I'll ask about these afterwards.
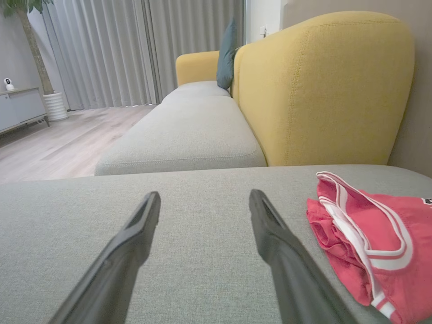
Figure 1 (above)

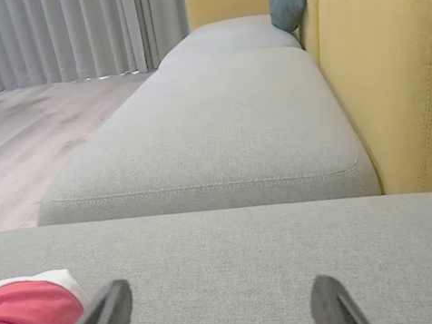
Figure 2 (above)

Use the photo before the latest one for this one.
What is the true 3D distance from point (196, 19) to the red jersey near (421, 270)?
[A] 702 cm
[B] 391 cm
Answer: [B] 391 cm
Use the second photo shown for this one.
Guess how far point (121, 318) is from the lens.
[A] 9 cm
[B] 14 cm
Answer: [A] 9 cm
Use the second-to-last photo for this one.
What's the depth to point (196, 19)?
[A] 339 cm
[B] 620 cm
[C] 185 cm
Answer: [A] 339 cm
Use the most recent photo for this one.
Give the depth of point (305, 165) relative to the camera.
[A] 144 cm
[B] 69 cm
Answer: [B] 69 cm
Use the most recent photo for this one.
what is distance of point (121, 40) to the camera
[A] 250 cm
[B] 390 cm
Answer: [B] 390 cm
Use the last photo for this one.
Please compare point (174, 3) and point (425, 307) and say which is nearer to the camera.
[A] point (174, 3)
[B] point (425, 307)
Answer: [B] point (425, 307)
